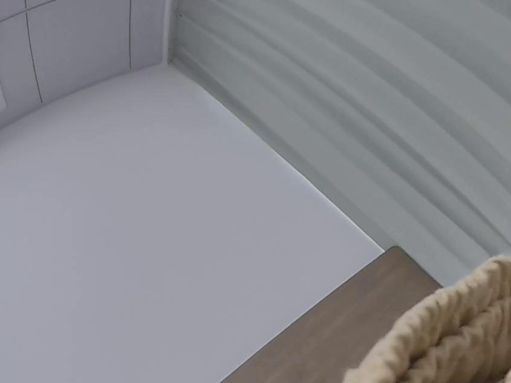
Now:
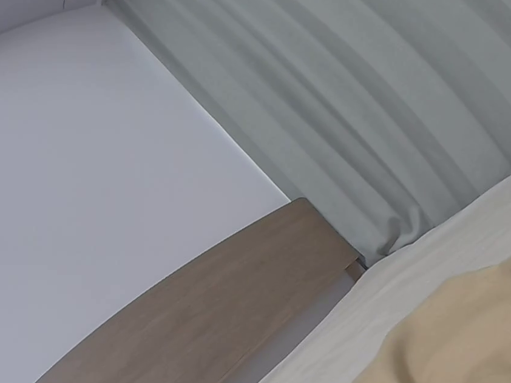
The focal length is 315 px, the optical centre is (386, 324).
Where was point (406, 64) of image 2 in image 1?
[497, 115]
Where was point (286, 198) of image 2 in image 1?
[379, 248]
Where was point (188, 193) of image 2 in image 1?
[286, 249]
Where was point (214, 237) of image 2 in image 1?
[317, 291]
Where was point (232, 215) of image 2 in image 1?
[331, 268]
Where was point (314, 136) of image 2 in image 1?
[406, 188]
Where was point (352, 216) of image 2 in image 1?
[448, 264]
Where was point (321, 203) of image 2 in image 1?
[415, 251]
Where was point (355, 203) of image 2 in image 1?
[450, 251]
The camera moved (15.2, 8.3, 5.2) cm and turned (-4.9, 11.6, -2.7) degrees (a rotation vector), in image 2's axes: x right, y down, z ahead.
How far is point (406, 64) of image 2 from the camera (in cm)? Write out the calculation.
Match in image 1: (497, 115)
Lens distortion: too large to triangulate
Depth ≈ 81.8 cm
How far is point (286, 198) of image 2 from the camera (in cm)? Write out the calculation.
Match in image 1: (379, 248)
Lens distortion: too large to triangulate
Depth ≈ 137.0 cm
